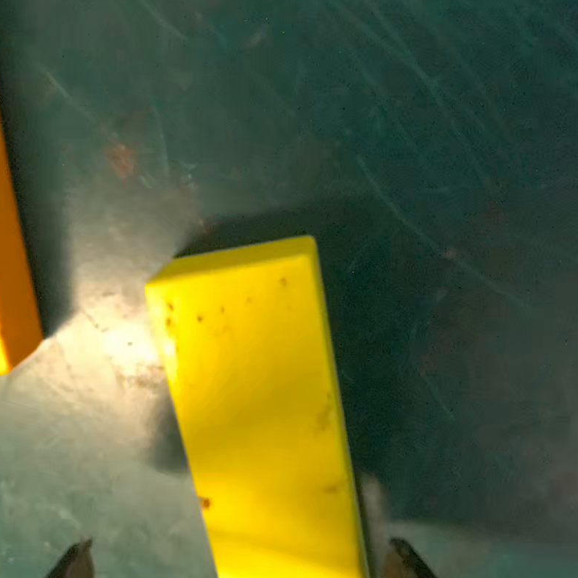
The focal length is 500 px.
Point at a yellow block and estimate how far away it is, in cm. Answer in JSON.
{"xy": [234, 304], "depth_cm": 7.7}
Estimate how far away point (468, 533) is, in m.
0.10
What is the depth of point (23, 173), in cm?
9.7
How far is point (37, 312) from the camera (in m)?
0.10
